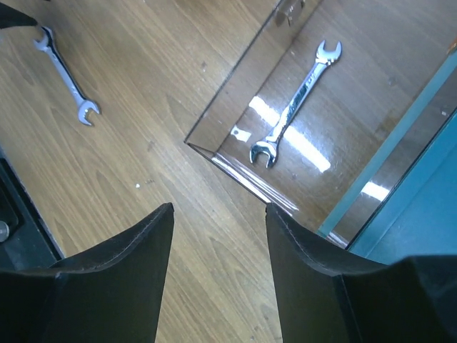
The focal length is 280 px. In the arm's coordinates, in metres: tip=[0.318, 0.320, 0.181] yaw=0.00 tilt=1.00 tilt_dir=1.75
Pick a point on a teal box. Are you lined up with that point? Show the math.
Teal box: at (428, 221)
Going straight down, the gripper lands at: (264, 205)
Error right in the image ≈ 0.098 m
Error up in the image ≈ -0.006 m
Image right, in the arm's axes = (cos(yaw), sin(yaw)) = (cos(0.00), sin(0.00)) = (1.000, 0.000)
Image up, in the arm's axes = (-sin(yaw), cos(yaw)) = (0.000, 1.000)
Move = error right × image right + error up × image up = 0.098 × (1.000, 0.000) + (-0.006) × (0.000, 1.000) = (0.098, -0.006) m
Goal = tip + move = (0.318, 0.320) + (0.098, -0.006) = (0.416, 0.314) m
Length of the move = √(0.098² + (-0.006)²) = 0.098 m
Lined up (within 0.02 m)? 0.098 ≥ 0.02, so no
